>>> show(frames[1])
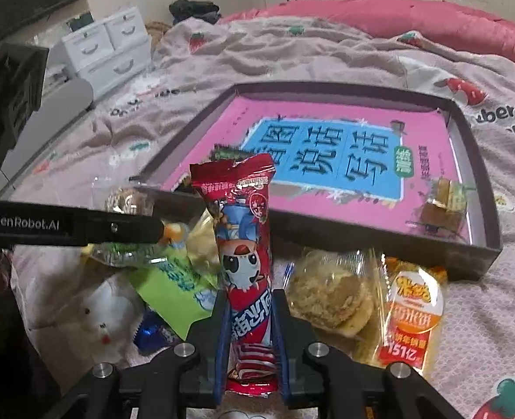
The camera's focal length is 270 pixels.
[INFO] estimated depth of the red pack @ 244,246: 0.106 m.
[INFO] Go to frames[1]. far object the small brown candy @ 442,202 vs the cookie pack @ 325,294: The small brown candy.
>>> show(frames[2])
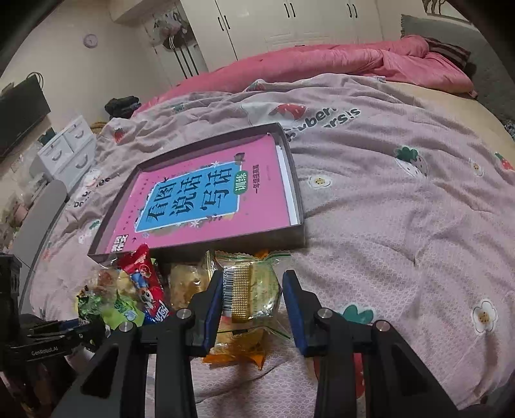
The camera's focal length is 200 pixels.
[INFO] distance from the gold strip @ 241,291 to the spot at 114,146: 0.769 m.
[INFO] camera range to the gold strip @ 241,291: 0.106 m.
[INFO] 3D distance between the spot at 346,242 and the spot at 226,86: 0.659 m.
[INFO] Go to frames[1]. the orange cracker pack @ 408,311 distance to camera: 0.117 m.
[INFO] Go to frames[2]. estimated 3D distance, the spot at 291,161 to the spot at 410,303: 0.193 m.
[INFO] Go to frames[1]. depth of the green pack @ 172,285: 0.160 m.
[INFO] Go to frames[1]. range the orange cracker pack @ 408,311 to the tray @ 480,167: 0.153 m.
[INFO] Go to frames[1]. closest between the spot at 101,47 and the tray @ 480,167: The tray @ 480,167.
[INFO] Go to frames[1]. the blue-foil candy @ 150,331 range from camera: 0.152 m.
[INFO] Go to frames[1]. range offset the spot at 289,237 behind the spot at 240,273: 0.080 m.
